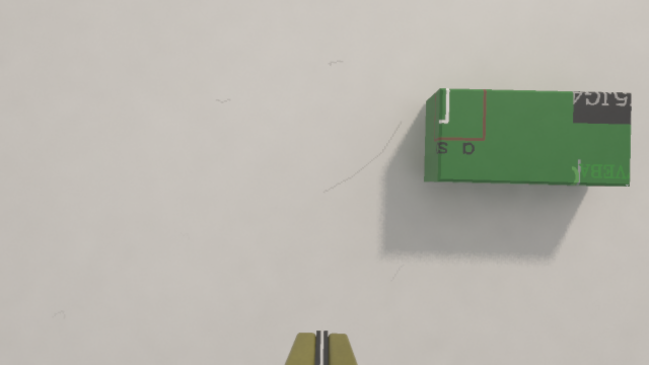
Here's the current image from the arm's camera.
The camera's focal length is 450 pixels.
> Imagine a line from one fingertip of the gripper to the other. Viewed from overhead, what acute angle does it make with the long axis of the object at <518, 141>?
0 degrees
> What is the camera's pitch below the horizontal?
89 degrees
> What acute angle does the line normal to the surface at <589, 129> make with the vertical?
0 degrees
